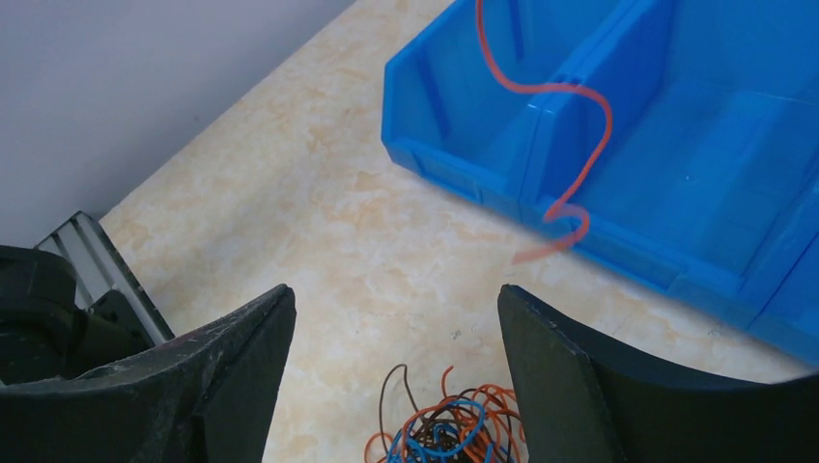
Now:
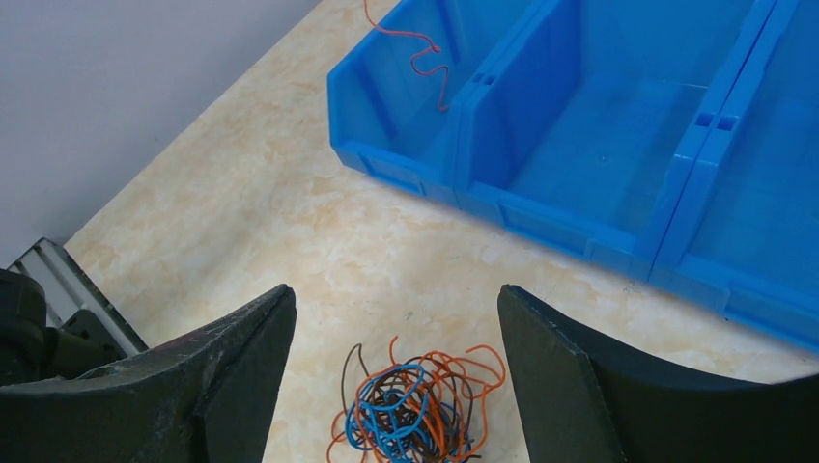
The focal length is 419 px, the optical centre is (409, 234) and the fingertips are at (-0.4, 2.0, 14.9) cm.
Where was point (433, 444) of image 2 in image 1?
out of view
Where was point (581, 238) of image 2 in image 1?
[669, 272]
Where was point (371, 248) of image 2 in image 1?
[417, 255]
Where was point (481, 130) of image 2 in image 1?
[559, 138]
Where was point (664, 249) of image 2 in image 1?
[781, 298]
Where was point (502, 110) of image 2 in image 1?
[583, 115]
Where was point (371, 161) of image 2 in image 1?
[425, 161]
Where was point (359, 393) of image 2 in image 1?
[408, 426]
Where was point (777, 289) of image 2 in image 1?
out of view
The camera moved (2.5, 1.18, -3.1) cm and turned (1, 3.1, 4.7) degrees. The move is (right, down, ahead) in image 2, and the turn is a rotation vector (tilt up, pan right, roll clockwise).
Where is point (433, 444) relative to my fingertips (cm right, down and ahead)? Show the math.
In image 1: out of view, so can't triangulate
Depth by eye ≈ 25.3 cm
Right of the camera = (x − centre x) × depth ÷ focal length = (433 − 409) × 25.3 ÷ 419 = 1.4 cm
Down from the camera = (y − centre y) × depth ÷ focal length = (444 − 234) × 25.3 ÷ 419 = 12.7 cm
From the fingertips = (right, down, depth) − fingertips = (1.4, 12.7, 25.3) − (-0.4, 2.0, 14.9) = (1.8, 10.7, 10.4) cm
Would the fingertips close on that exact spot? no
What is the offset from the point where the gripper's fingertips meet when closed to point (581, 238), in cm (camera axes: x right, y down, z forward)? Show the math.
In image 1: (669, 272)
Lens distortion: small
Without the rotation = (669, 272) rotated by (-1, -3.1, -4.7) degrees = (641, 258)
Parallax in x = 641 − 581 = 60 px
Pixels from centre = 641 − 409 = 232 px
Depth = (focal length × move right − pixels from centre × move ahead) ÷ parallax = (419 × 2.5 − 232 × (-3.1)) ÷ 60 = (1047.5 − (-719.2)) ÷ 60 = 1766.7 ÷ 60 = 29.4 cm
Right of the camera = (x − centre x) × depth ÷ focal length = (581 − 409) × 29.4 ÷ 419 = 12.1 cm
Down from the camera = (y − centre y) × depth ÷ focal length = (238 − 234) × 29.4 ÷ 419 = 0.3 cm
From the fingertips = (right, down, depth) − fingertips = (12.1, 0.3, 29.4) − (-0.4, 2.0, 14.9) = (12.5, -1.7, 14.5) cm
Would the fingertips close on that exact spot? no
